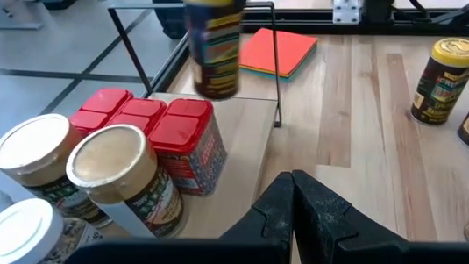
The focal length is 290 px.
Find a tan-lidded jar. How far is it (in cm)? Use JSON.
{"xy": [115, 170], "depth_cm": 19.6}
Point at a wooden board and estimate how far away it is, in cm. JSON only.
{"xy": [244, 114], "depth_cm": 38.1}
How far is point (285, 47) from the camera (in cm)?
53.4
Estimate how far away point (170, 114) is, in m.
0.274
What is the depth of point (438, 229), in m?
0.297
